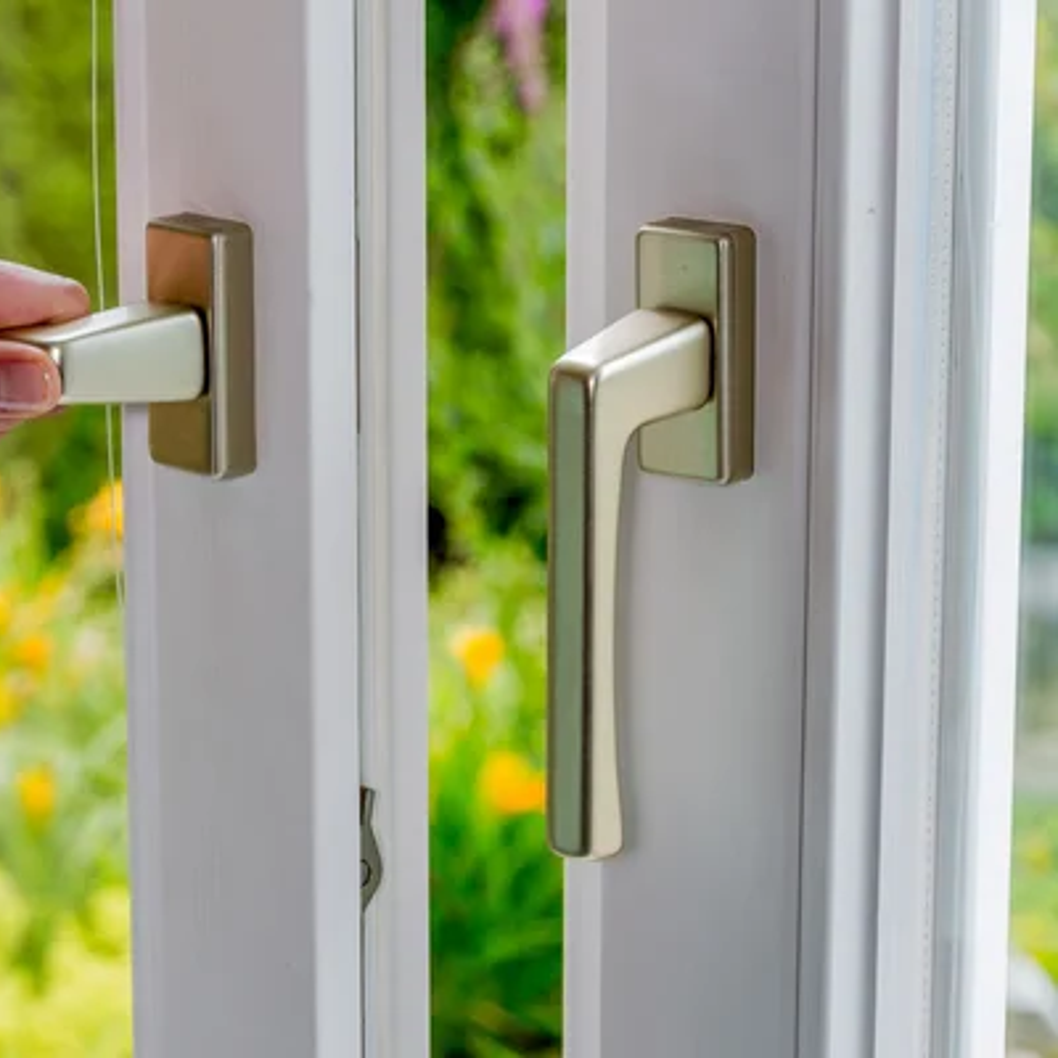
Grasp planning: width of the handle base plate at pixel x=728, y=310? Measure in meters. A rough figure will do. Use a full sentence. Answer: The width across the handle base plate at pixel x=728, y=310 works out to 0.03m.
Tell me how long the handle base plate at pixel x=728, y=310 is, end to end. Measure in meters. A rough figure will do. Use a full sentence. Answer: At its longest, the handle base plate at pixel x=728, y=310 measures roughly 0.07m.
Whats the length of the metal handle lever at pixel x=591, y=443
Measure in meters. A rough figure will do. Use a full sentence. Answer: The object referred to as the metal handle lever at pixel x=591, y=443 is roughly 0.16m long.
